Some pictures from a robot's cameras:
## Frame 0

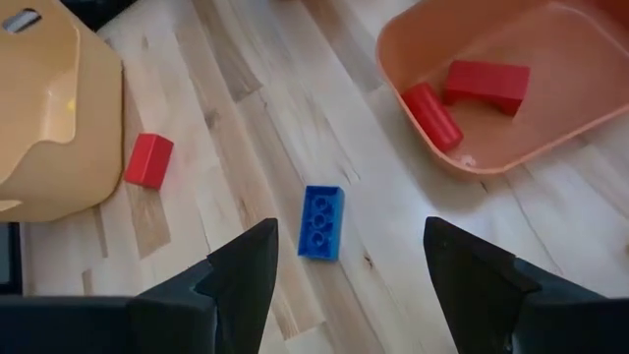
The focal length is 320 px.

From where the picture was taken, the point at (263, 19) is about 0.410 meters away.
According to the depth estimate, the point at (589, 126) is 0.213 meters from the camera.
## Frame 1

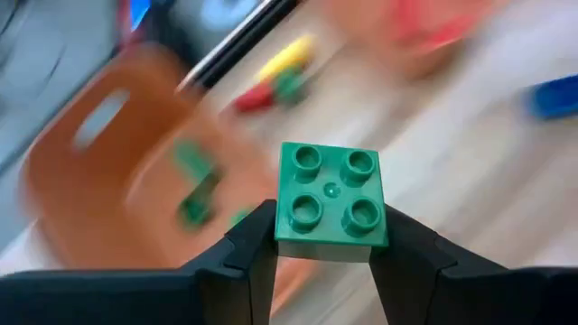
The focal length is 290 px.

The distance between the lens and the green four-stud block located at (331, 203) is 0.085 meters.
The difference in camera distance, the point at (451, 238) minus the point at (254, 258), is 0.231 meters.
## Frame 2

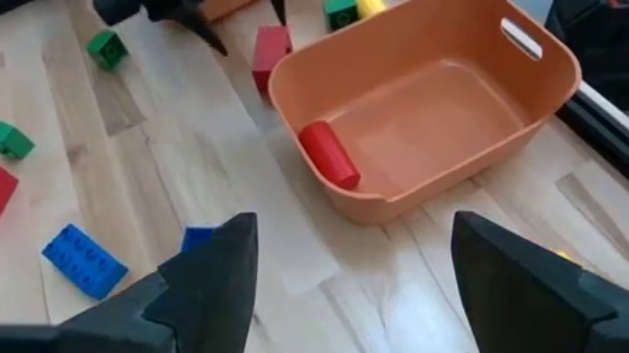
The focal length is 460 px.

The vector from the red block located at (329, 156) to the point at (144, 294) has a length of 0.307 meters.
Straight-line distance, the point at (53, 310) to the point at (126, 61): 0.273 meters.
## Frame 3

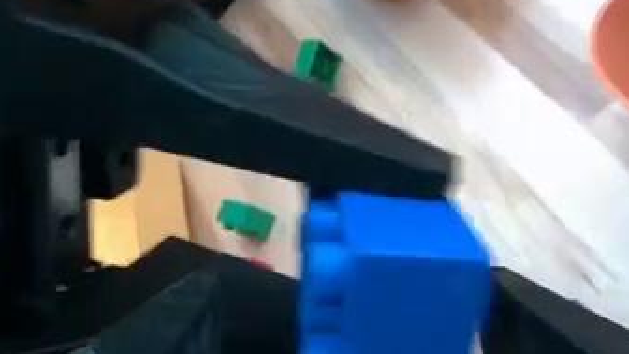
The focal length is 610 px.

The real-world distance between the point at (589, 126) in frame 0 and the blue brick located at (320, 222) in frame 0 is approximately 0.213 meters.
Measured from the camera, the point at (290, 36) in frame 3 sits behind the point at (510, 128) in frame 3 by 0.170 meters.
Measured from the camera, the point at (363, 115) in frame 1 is 0.352 meters away.
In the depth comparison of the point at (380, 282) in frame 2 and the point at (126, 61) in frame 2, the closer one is the point at (380, 282) in frame 2.
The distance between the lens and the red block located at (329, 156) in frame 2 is 0.370 meters.
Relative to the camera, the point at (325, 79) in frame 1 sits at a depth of 0.374 meters.
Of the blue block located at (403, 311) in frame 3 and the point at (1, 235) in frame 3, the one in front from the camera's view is the blue block located at (403, 311) in frame 3.
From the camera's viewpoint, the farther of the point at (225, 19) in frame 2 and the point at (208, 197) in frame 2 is the point at (225, 19) in frame 2.
